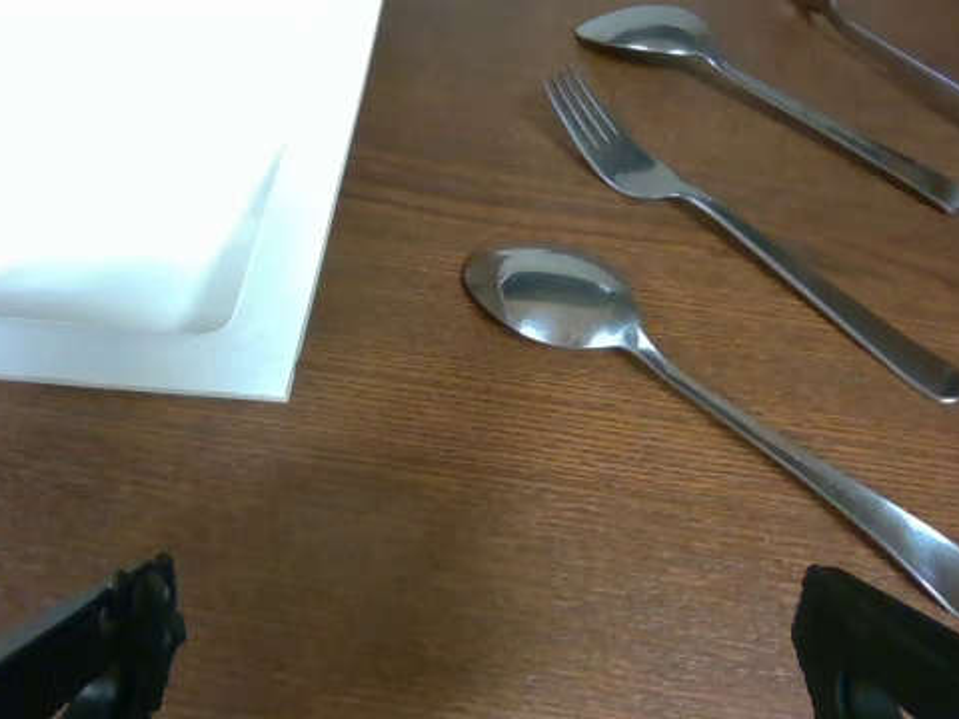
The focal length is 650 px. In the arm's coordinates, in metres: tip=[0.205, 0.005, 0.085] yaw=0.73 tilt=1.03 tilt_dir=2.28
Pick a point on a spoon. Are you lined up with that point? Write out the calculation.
Spoon: pixel (548, 290)
Going straight down, the gripper lands at: (474, 685)
Gap right in the picture ≈ 0.025 m
Gap up in the picture ≈ 0.125 m
Picture right, in the arm's axes = (cos(yaw), sin(yaw)) = (cos(0.73), sin(0.73)) = (0.745, 0.667)
Picture up, in the arm's axes = (-sin(yaw), cos(yaw)) = (-0.667, 0.745)
Move = gap right × picture right + gap up × picture up = 0.025 × (0.745, 0.667) + 0.125 × (-0.667, 0.745) = (-0.065, 0.110) m
New position = tip + move = (0.205, 0.005) + (-0.065, 0.110) = (0.140, 0.115) m
Length of the move = √((-0.065)² + 0.110²) = 0.128 m
Lined up (within 0.02 m)? 0.128 ≥ 0.02, so no
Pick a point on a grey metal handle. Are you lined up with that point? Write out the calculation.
Grey metal handle: pixel (952, 576)
Going straight down, the gripper lands at: (474, 685)
Gap right in the picture ≈ 0.144 m
Gap up in the picture ≈ 0.030 m
Picture right, in the arm's axes = (cos(yaw), sin(yaw)) = (cos(0.73), sin(0.73)) = (0.745, 0.667)
Picture up, in the arm's axes = (-sin(yaw), cos(yaw)) = (-0.667, 0.745)
Move = gap right × picture right + gap up × picture up = 0.144 × (0.745, 0.667) + 0.030 × (-0.667, 0.745) = (0.087, 0.118) m
New position = tip + move = (0.205, 0.005) + (0.087, 0.118) = (0.292, 0.123) m
Length of the move = √(0.087² + 0.118²) = 0.147 m
Lined up (within 0.02 m)? 0.147 ≥ 0.02, so no
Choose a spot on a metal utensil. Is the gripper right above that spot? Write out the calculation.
Metal utensil: pixel (632, 170)
Going straight down, the gripper lands at: (474, 685)
Gap right in the picture ≈ 0.064 m
Gap up in the picture ≈ 0.191 m
Picture right, in the arm's axes = (cos(yaw), sin(yaw)) = (cos(0.73), sin(0.73)) = (0.745, 0.667)
Picture up, in the arm's axes = (-sin(yaw), cos(yaw)) = (-0.667, 0.745)
Move = gap right × picture right + gap up × picture up = 0.064 × (0.745, 0.667) + 0.191 × (-0.667, 0.745) = (-0.080, 0.185) m
New position = tip + move = (0.205, 0.005) + (-0.080, 0.185) = (0.125, 0.190) m
Length of the move = √((-0.080)² + 0.185²) = 0.202 m
Lined up (within 0.02 m)? 0.202 ≥ 0.02, so no
